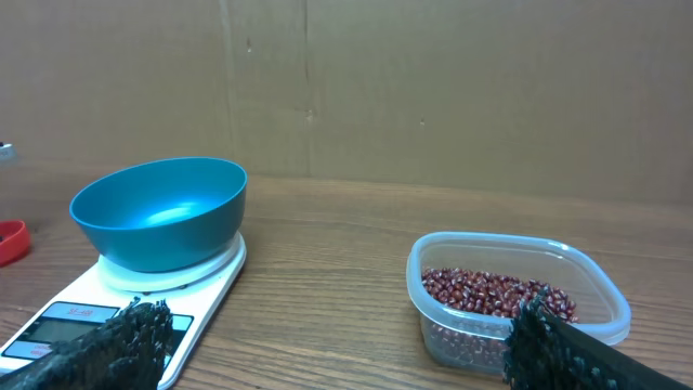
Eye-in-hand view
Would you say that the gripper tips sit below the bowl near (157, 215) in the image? yes
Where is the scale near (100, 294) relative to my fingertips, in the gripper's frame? left: 23.4 cm, down: 15.5 cm and forward: 19.0 cm
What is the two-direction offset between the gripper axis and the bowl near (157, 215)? left: 22.7 cm and down: 12.8 cm
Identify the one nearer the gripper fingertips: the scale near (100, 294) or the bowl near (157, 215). the scale
